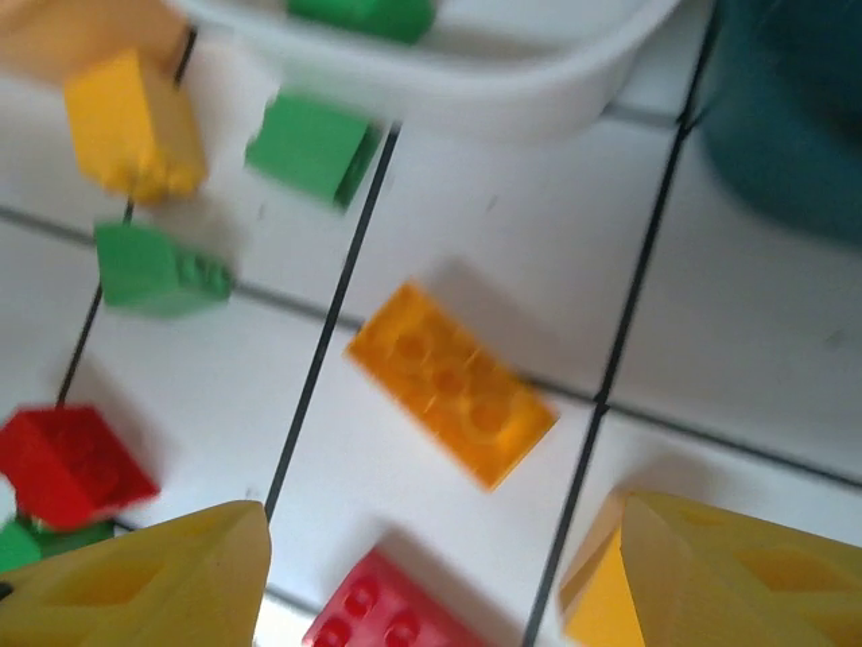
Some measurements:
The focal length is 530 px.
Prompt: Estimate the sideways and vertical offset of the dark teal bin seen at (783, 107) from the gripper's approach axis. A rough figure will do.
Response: Right by 7 cm, up by 6 cm.

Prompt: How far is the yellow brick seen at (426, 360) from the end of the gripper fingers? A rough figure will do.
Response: 8 cm.

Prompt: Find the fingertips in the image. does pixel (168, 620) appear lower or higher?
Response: Lower.

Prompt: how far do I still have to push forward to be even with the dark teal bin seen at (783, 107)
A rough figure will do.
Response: 6 cm.

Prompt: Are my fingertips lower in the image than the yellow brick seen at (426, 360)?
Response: Yes.

